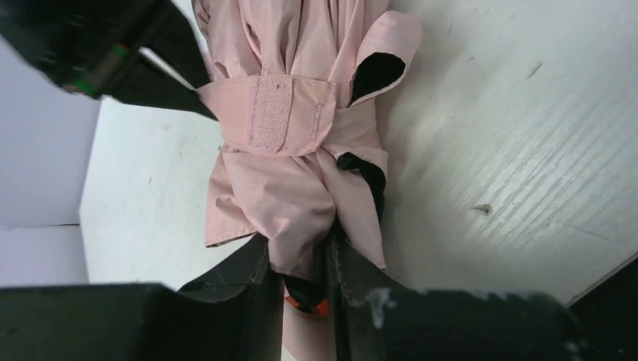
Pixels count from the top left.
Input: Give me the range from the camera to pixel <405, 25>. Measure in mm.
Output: 117 millimeters.
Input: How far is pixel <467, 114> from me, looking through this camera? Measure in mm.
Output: 124 millimeters.
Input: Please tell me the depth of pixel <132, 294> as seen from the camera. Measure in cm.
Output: 3.3 centimeters.
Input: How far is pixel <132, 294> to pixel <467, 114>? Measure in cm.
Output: 12.5 centimeters.
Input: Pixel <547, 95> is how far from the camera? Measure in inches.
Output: 4.1 inches.
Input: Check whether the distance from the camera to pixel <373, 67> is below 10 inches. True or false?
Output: True.
